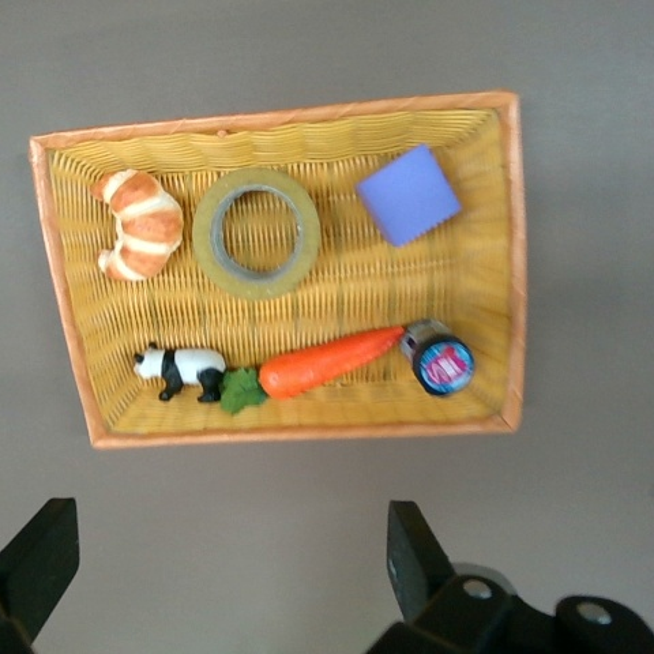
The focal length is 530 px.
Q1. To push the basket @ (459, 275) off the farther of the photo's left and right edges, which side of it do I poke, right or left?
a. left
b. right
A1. b

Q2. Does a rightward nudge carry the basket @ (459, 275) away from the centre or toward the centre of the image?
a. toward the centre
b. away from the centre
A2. b

